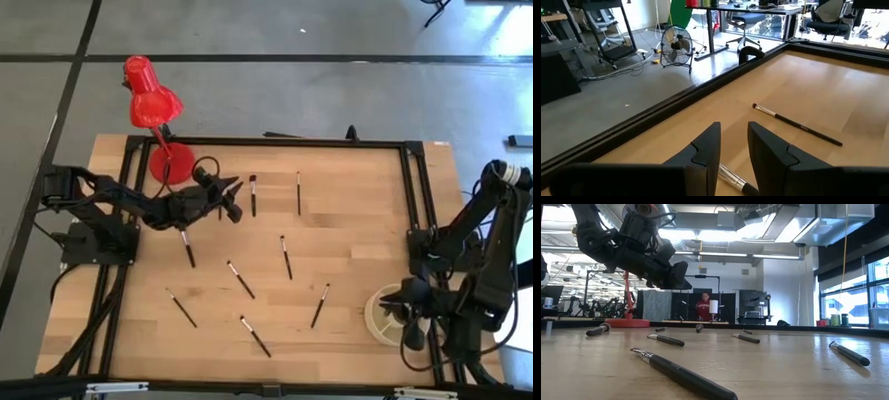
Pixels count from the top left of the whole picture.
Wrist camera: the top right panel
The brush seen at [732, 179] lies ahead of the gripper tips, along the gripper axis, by 3 in.
